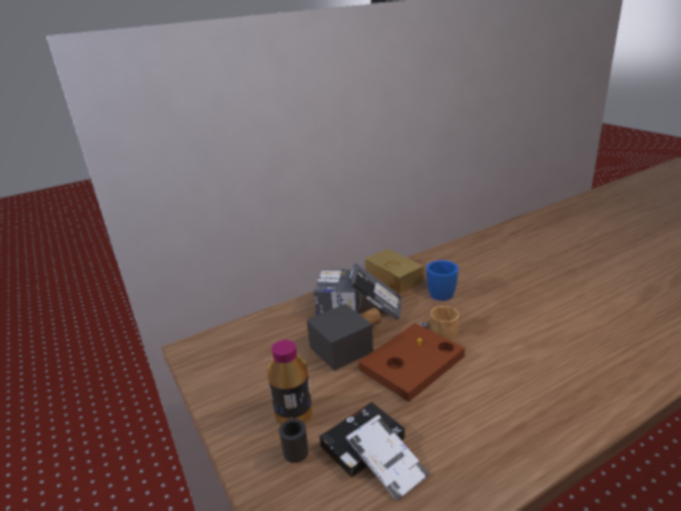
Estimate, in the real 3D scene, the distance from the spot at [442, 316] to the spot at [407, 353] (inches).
4.5 inches

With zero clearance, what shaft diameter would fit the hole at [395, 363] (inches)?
1.0 inches

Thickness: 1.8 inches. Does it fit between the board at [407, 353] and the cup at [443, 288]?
yes

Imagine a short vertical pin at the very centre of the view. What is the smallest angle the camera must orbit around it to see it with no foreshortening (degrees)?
28 degrees

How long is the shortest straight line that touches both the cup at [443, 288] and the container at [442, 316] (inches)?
2.2 inches

